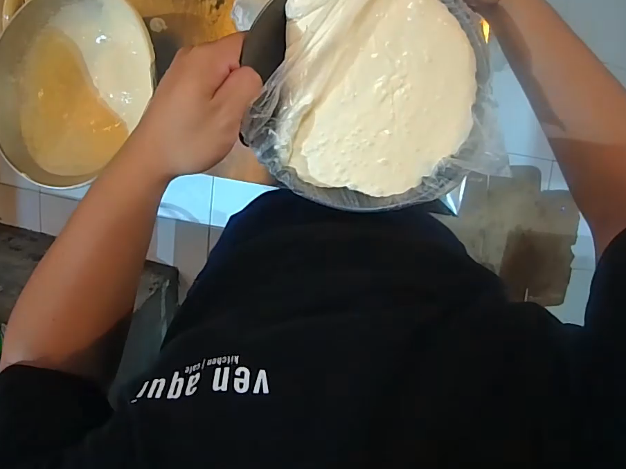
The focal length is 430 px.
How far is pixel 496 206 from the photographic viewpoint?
4.531 feet

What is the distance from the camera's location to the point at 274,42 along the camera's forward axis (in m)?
0.33

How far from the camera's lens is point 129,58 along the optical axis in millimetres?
607

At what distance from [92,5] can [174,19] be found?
142 millimetres

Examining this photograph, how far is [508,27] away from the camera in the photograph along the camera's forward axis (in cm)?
31.0

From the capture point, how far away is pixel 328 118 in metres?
0.33

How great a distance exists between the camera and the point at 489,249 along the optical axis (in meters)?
1.44

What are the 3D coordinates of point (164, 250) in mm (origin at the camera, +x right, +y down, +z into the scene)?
(-556, 68, 1537)

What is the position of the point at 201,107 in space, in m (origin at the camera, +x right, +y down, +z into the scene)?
(-0.080, -0.090, 0.290)

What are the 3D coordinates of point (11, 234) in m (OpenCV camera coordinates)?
(-1.335, 0.046, 1.560)

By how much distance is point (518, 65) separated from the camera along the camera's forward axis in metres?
0.33

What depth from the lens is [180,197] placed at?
4.767 feet

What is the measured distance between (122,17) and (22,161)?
0.940ft

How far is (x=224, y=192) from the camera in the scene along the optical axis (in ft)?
4.73

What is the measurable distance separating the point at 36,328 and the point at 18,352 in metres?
0.04

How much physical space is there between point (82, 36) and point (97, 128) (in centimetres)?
16.2
